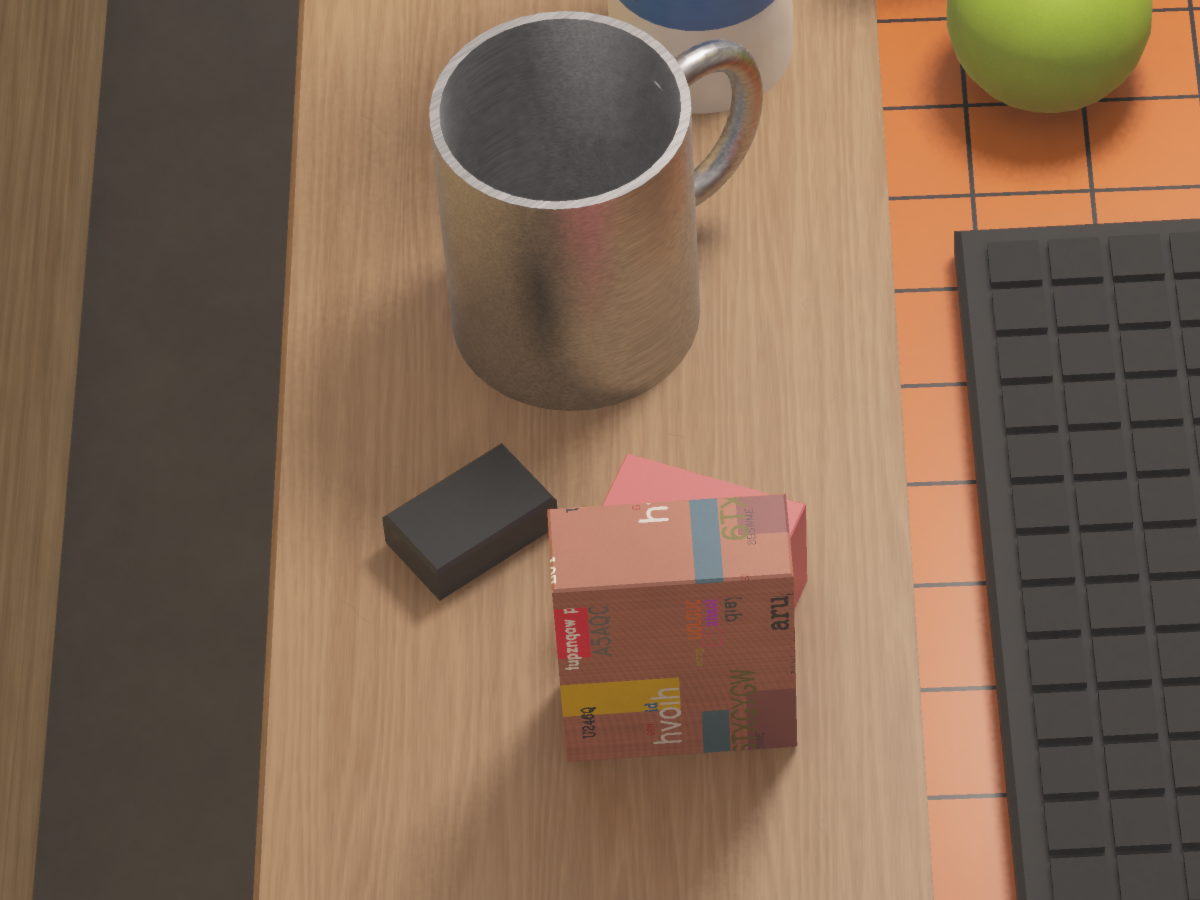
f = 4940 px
The physical width of the box located at (674, 626) comes out to 0.07 m.
The breadth of the mug is about 0.08 m.
A ruler laid along the block located at (469, 521) would read about 0.05 m.
Side to side, the width of the block located at (469, 521) is about 0.03 m.
